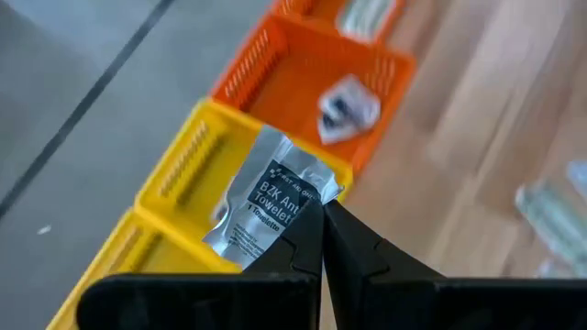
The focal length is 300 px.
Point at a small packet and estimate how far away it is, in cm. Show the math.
Position in the image: (284, 178)
Edge pixels: (241, 265), (305, 152)
Apparent size = √((305 − 241)² + (265 − 152)²) = 130 px
True size ≈ 5.1 cm
Distance from the camera = focal length × true size / apparent size = 300 × 5.1 / 130 = 11.8 cm
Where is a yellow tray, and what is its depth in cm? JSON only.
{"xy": [188, 182], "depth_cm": 28.3}
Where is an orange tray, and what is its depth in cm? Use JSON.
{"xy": [296, 58], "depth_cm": 32.6}
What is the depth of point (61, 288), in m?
1.221
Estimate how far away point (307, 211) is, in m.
0.096
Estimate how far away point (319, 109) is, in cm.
30.7
